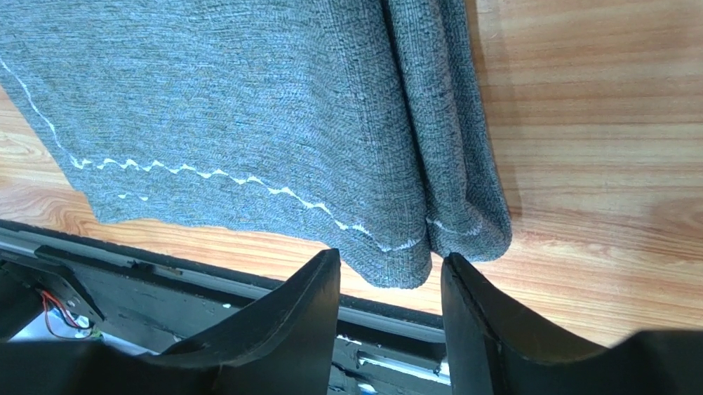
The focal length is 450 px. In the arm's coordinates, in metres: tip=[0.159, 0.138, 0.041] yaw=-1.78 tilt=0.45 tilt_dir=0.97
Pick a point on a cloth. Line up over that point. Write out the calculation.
Cloth: pixel (244, 93)
Going straight down, the gripper lands at: (394, 249)
Error right in the picture ≈ -0.070 m
Error up in the picture ≈ 0.034 m
Picture right, in the arm's axes = (cos(yaw), sin(yaw)) = (cos(-1.78), sin(-1.78)) = (-0.208, -0.978)
Picture up, in the arm's axes = (-sin(yaw), cos(yaw)) = (0.978, -0.208)
Move = error right · picture right + error up · picture up = -0.070 · (-0.208, -0.978) + 0.034 · (0.978, -0.208) = (0.048, 0.061) m
Goal = tip + move = (0.159, 0.138) + (0.048, 0.061) = (0.207, 0.199) m
Distance to move = √(0.048² + 0.061²) = 0.078 m
Lined up to begin with (within 0.02 m)? 0.078 ≥ 0.02, so no
